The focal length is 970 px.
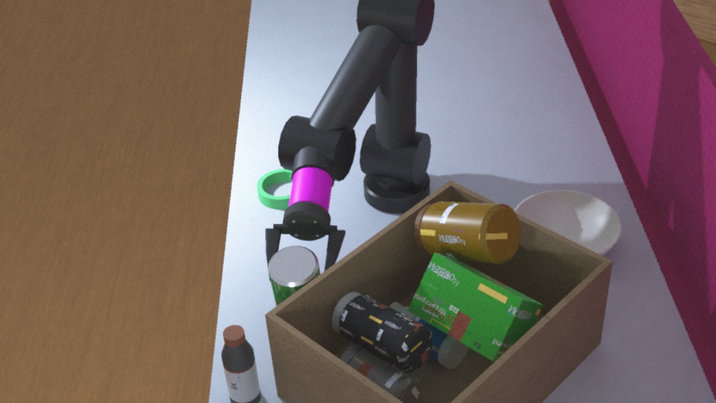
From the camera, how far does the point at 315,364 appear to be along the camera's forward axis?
4.282ft

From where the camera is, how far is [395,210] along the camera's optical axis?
5.771ft

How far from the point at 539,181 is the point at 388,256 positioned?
1.484 ft

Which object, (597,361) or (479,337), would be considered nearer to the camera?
(479,337)

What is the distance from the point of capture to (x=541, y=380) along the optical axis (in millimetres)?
1372

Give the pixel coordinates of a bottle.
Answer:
(240, 367)

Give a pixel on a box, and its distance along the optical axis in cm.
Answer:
(473, 307), 136.1 cm

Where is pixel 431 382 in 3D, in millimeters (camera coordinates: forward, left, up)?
(1447, -110, -269)

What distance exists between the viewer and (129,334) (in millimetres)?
2640

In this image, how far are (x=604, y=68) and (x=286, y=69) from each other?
69.6 cm

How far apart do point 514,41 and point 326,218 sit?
92.1cm

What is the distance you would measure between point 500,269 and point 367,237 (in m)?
0.268

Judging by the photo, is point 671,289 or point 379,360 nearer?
point 379,360

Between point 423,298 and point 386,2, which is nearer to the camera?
point 423,298

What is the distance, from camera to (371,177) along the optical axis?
1.800 m

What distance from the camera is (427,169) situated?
1.868m

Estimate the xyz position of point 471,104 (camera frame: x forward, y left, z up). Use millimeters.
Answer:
(2040, -239, 204)

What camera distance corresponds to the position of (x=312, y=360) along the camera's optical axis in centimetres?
130.4

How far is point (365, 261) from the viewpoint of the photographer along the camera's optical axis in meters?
1.456

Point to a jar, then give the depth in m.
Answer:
(383,331), 1.351 m
